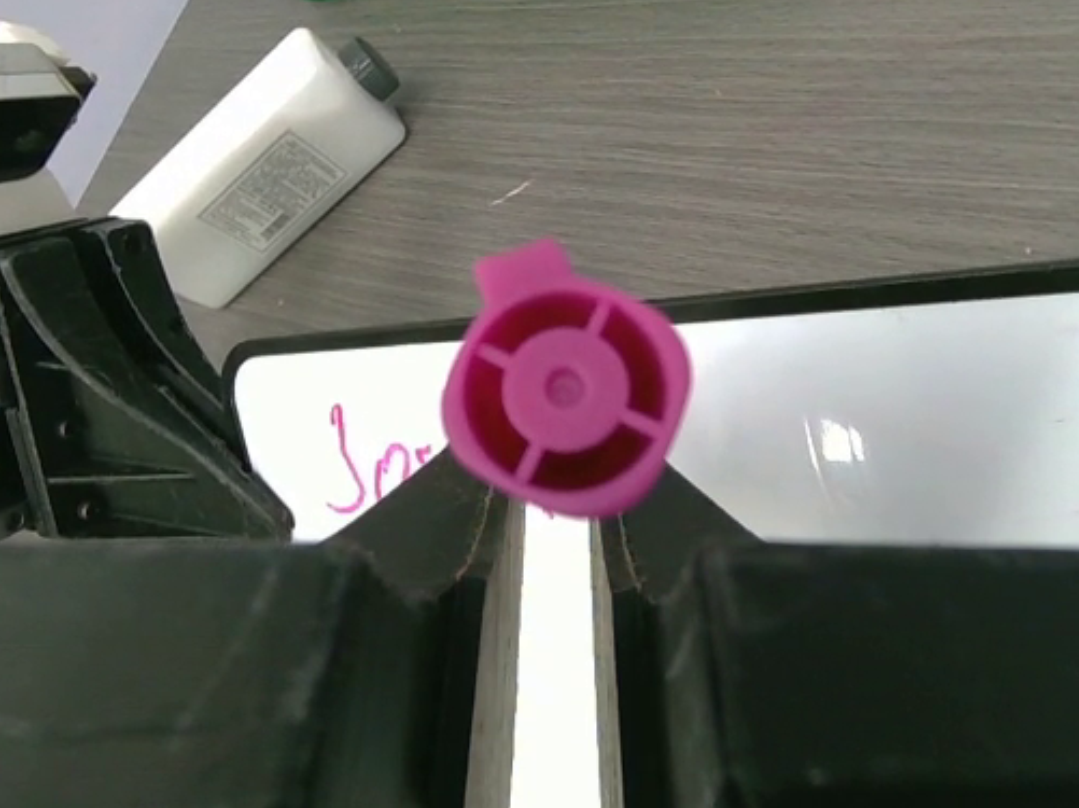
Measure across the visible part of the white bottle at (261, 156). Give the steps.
True size ≈ 8.1 cm
Edges: (214, 105), (318, 218)
Apparent size = sqrt((318 - 214)^2 + (218 - 105)^2) = 154 px
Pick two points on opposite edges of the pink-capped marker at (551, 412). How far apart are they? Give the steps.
True size ≈ 1.7 cm
Edges: (519, 496), (601, 285)
Apparent size = sqrt((601 - 519)^2 + (496 - 285)^2) = 226 px
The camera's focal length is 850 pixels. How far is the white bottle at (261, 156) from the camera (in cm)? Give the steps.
Distance = focal length * true size / apparent size = 850 * 8.1 / 154 = 44.7 cm
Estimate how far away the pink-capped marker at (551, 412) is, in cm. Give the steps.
Distance = focal length * true size / apparent size = 850 * 1.7 / 226 = 6.4 cm
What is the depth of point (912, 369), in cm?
16.1
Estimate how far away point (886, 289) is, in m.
0.160
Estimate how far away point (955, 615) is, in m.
0.033
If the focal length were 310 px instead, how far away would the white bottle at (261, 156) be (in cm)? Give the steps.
Distance = focal length * true size / apparent size = 310 * 8.1 / 154 = 16.3 cm
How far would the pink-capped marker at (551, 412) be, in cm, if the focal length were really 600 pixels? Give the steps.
Distance = focal length * true size / apparent size = 600 * 1.7 / 226 = 4.5 cm
